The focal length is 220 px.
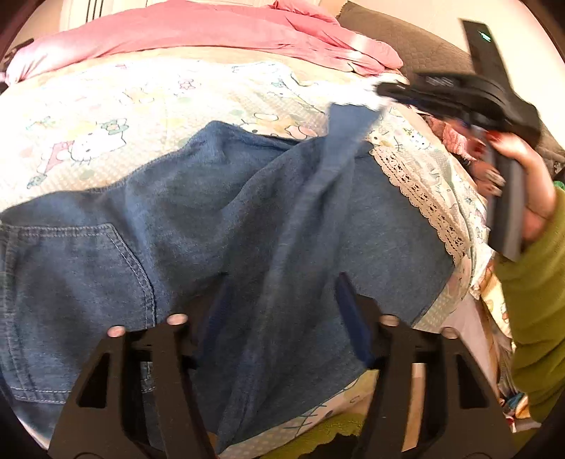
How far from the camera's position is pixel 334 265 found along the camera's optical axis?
15.1cm

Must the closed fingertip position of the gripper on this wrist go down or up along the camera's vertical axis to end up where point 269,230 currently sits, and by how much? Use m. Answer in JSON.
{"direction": "up", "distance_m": 0.032}

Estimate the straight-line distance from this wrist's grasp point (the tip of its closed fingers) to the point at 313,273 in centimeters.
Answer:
2.2

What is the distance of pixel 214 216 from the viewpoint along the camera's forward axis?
0.138 meters

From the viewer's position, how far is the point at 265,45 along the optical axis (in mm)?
564

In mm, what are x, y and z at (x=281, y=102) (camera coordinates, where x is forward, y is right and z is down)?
(313, -2, -200)

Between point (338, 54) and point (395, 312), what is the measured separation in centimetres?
109.8

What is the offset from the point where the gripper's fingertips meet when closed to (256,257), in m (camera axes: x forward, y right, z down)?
(0.000, -0.016, -0.015)

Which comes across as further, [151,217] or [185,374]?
[151,217]

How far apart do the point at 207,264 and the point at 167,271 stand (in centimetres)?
2.4

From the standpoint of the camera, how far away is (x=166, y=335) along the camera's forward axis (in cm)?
6.0

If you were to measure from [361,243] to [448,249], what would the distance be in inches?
5.89

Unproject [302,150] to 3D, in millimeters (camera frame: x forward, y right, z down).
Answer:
(190, 18, -68)

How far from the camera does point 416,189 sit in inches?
10.34

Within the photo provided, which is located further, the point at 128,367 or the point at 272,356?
the point at 272,356

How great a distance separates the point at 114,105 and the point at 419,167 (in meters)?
0.507

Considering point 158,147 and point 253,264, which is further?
point 158,147

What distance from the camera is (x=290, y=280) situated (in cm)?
12.9

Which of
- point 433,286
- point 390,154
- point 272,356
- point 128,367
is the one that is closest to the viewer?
point 128,367

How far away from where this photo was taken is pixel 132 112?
0.195 meters

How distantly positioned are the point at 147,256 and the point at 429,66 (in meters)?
1.613

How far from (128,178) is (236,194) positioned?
0.291 feet

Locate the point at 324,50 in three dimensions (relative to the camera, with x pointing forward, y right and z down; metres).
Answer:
(0.742, 0.193, -0.800)

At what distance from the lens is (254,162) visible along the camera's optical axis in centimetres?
18.5

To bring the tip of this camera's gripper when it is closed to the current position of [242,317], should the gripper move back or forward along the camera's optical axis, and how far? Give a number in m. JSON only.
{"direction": "back", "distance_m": 0.019}

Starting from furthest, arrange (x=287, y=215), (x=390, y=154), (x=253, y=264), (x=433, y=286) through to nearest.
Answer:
(x=390, y=154) → (x=433, y=286) → (x=287, y=215) → (x=253, y=264)

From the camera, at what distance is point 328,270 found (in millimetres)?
146
